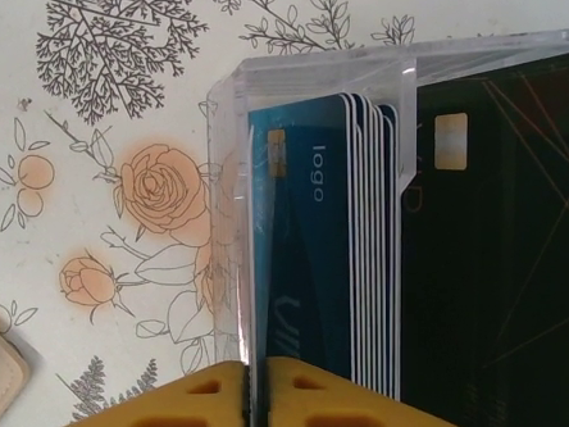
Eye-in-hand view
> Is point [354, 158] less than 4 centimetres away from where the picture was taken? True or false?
false
